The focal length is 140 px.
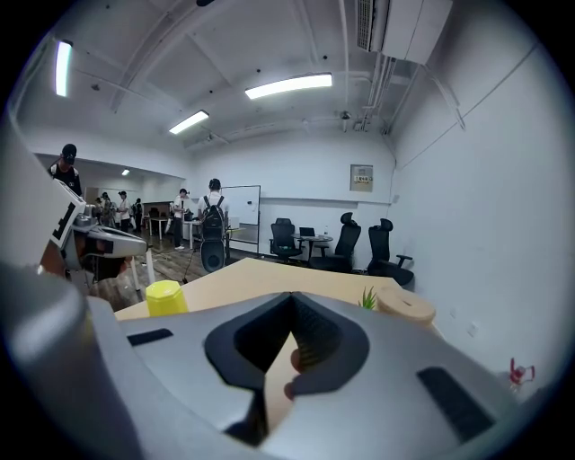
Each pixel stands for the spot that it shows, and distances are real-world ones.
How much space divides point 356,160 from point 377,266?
2.034 meters

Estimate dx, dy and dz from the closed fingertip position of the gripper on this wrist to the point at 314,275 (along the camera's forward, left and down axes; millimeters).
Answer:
(640, -124, 231)

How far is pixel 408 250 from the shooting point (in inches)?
65.12

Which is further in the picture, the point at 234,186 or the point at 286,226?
the point at 234,186

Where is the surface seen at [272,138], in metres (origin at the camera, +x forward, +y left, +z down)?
(2.891, 0.501, -2.091)

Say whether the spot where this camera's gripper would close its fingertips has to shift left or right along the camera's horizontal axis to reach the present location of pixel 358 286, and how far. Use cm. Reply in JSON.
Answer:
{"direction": "right", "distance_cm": 34.2}

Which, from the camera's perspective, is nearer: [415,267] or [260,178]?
[415,267]

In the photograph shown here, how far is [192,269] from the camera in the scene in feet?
6.874

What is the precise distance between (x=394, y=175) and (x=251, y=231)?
3.301m

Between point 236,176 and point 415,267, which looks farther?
point 236,176

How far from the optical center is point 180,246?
3103 millimetres

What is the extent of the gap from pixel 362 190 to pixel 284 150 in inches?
75.18

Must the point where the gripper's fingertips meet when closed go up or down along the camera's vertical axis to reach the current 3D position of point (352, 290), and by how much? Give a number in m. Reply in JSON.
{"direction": "down", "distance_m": 0.254}

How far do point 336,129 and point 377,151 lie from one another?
977 millimetres

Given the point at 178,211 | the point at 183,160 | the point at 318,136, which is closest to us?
the point at 318,136

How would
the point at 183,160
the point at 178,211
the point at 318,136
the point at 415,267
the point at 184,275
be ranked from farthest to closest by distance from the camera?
1. the point at 183,160
2. the point at 178,211
3. the point at 318,136
4. the point at 184,275
5. the point at 415,267

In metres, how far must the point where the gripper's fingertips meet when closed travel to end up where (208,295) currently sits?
0.525

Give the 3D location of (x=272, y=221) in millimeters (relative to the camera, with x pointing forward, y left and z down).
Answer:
(3100, 484, -107)

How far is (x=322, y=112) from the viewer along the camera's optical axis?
2.140 metres

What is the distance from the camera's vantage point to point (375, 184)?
2.351 metres

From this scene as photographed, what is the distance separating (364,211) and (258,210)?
2.217 metres

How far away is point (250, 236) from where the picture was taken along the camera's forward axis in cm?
314.4

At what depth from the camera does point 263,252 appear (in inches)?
127.07

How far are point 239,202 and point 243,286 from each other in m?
2.802

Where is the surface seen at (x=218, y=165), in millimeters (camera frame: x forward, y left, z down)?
(3412, 2152, -1737)

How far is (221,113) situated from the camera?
2228 mm

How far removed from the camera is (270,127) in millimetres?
2656
